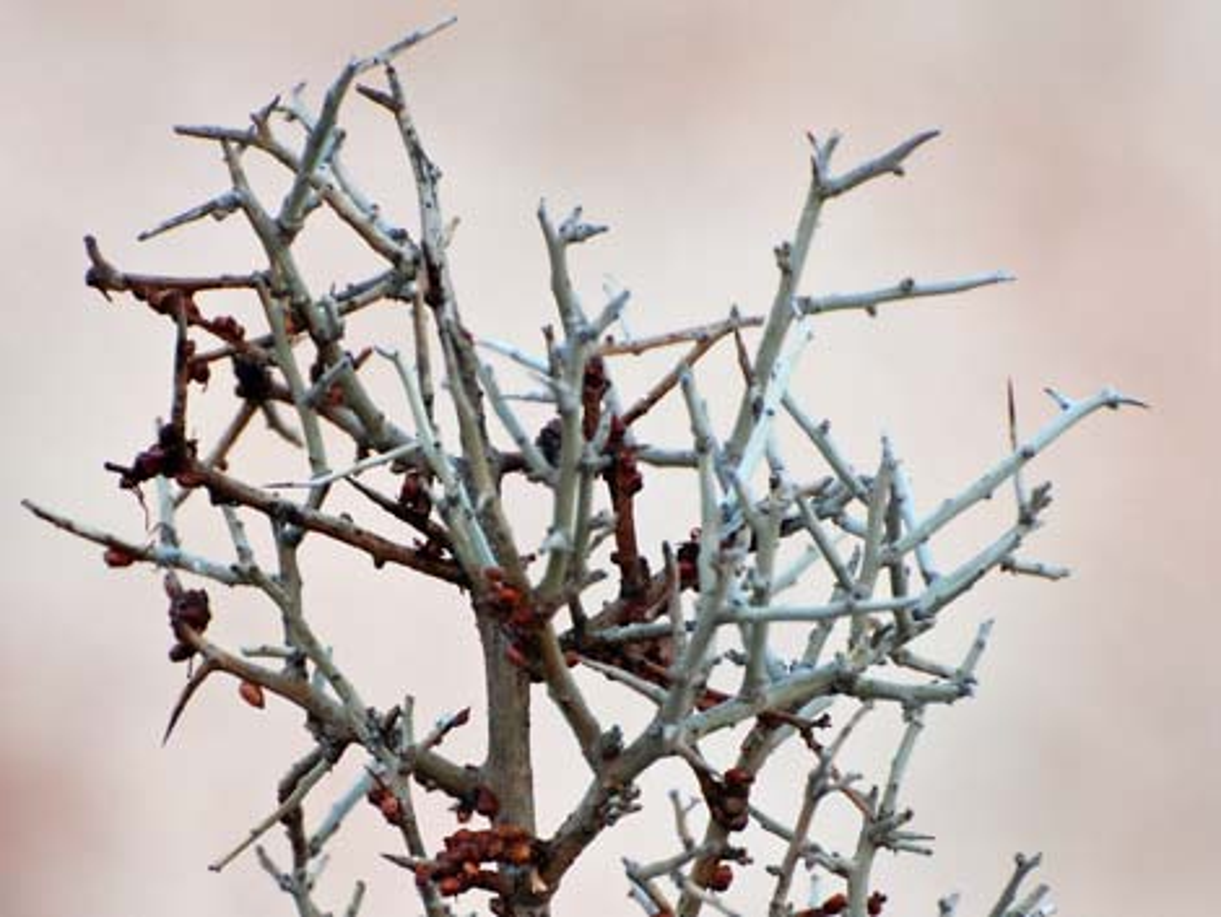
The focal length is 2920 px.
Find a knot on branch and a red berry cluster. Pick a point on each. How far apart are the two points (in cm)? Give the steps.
Knot on branch: pixel (157, 458), depth ≈ 57.4 cm
Red berry cluster: pixel (476, 855), depth ≈ 58.1 cm
Difference in the image plane ≈ 10.1 cm
Depth difference = 58.1 − 57.4 = 0.7 cm
Distance = √(difference in the image plane² + depth difference²) = √(10.1² + 0.7²) = 10.1 cm
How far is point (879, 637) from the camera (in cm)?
57.3
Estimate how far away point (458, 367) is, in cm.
55.8
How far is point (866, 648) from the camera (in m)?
0.565
